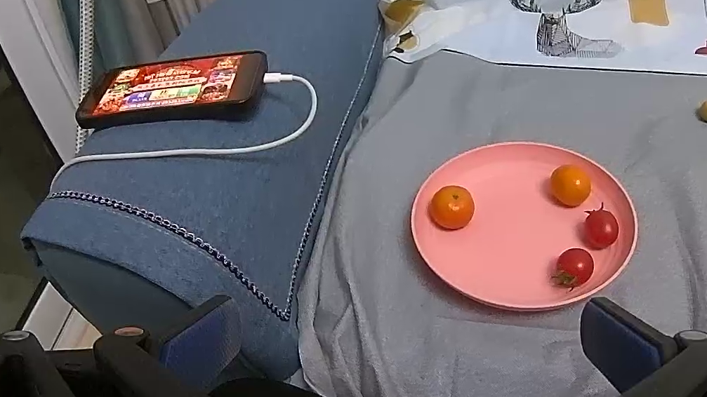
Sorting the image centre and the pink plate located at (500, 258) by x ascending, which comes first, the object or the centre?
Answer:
The centre.
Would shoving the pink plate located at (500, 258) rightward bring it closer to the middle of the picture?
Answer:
No.
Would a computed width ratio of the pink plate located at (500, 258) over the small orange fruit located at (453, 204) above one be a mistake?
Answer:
No.
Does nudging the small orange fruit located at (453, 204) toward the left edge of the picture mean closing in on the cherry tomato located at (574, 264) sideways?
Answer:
No.
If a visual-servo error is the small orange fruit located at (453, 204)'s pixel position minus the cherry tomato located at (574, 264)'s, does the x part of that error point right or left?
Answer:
Left.
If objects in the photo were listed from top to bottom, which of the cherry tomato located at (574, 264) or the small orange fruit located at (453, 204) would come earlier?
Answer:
The small orange fruit.
